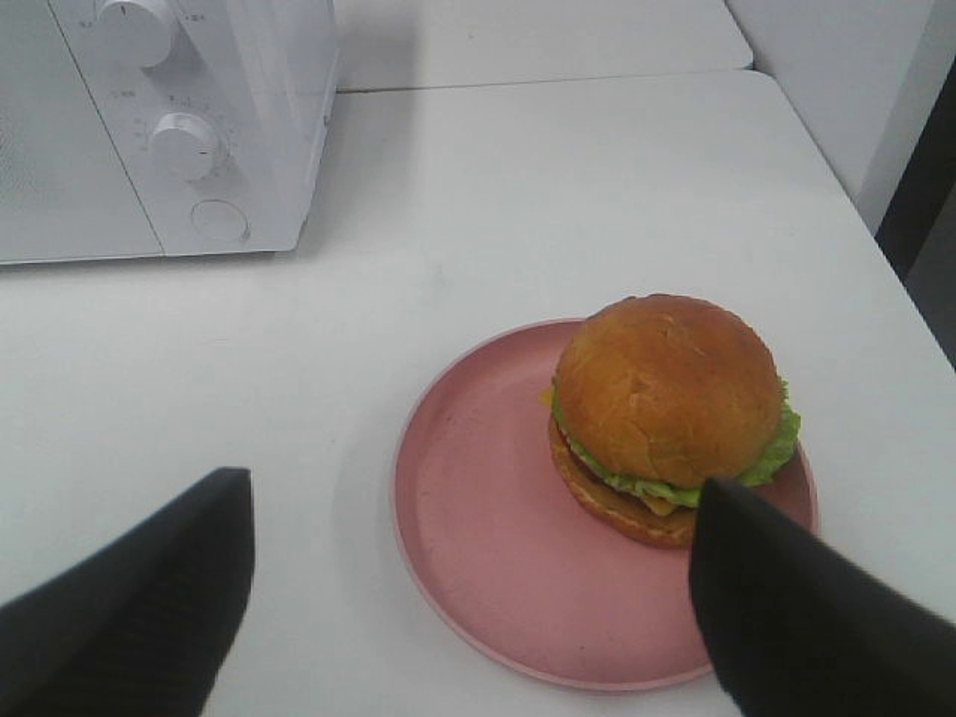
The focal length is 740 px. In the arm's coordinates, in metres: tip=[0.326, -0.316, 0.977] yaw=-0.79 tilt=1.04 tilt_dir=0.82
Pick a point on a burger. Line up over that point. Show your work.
Burger: pixel (668, 411)
Going straight down, the gripper lands: below the image
Gap right in the image ≈ 0.068 m
Gap up in the image ≈ 0.120 m
Image right, in the arm's axes = (cos(yaw), sin(yaw)) = (cos(-0.79), sin(-0.79)) = (0.704, -0.710)
Image up, in the arm's axes = (-sin(yaw), cos(yaw)) = (0.710, 0.704)
Move = gap right × image right + gap up × image up = 0.068 × (0.704, -0.710) + 0.120 × (0.710, 0.704) = (0.133, 0.036) m
New position = tip + move = (0.326, -0.316) + (0.133, 0.036) = (0.459, -0.280) m
Distance to move = √(0.133² + 0.036²) = 0.138 m
Already lined up (within 0.02 m)? 0.138 ≥ 0.02, so no
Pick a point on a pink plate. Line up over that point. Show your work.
Pink plate: pixel (478, 539)
Going straight down, the gripper lands: below the image
Gap right in the image ≈ -0.011 m
Gap up in the image ≈ 0.104 m
Image right, in the arm's axes = (cos(yaw), sin(yaw)) = (cos(-0.79), sin(-0.79)) = (0.704, -0.710)
Image up, in the arm's axes = (-sin(yaw), cos(yaw)) = (0.710, 0.704)
Move = gap right × image right + gap up × image up = -0.011 × (0.704, -0.710) + 0.104 × (0.710, 0.704) = (0.066, 0.081) m
New position = tip + move = (0.326, -0.316) + (0.066, 0.081) = (0.392, -0.235) m
Distance to move = √(0.066² + 0.081²) = 0.104 m
Already lined up (within 0.02 m)? 0.104 ≥ 0.02, so no
